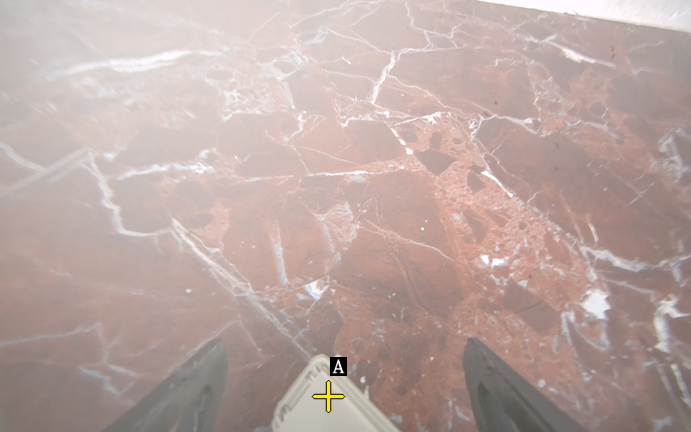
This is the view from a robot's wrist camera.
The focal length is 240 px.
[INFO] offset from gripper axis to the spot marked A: left 0.5 centimetres, down 0.6 centimetres
